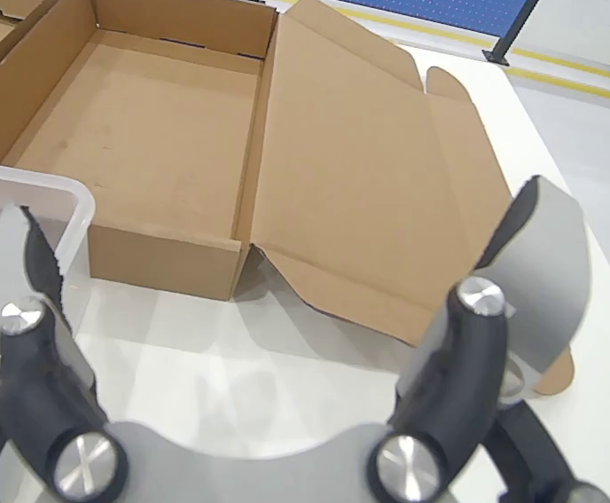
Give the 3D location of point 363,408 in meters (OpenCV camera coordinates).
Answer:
(0.037, 0.098, 0.291)

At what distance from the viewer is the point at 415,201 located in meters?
0.374

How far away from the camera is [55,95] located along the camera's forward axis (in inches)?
14.33

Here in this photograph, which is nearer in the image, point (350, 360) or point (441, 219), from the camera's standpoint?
point (350, 360)

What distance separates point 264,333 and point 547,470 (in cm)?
22.9

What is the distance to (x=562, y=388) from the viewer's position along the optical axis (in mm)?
318

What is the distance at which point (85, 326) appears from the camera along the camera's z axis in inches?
10.53

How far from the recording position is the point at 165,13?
42.7 centimetres

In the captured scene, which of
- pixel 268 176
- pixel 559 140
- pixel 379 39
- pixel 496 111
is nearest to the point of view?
pixel 268 176

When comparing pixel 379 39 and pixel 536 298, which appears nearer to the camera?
pixel 536 298

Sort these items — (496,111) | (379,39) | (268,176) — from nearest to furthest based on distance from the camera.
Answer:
1. (268,176)
2. (379,39)
3. (496,111)

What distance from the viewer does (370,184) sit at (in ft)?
1.144

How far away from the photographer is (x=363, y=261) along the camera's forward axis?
0.300 meters

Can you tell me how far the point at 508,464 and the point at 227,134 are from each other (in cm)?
35.7

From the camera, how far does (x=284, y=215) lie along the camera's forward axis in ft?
0.912

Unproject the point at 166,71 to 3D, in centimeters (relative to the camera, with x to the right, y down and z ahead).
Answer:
(-14.8, -19.3, 42.2)

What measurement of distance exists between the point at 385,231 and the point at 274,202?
9.6 centimetres

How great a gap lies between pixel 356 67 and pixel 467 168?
0.157m

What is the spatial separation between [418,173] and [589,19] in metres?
2.641

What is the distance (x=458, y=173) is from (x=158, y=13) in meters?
0.368

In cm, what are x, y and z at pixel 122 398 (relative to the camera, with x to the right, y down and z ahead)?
(-10.7, 8.7, 25.3)

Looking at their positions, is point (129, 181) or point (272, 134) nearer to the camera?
point (272, 134)

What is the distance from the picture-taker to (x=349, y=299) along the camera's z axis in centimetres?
25.9
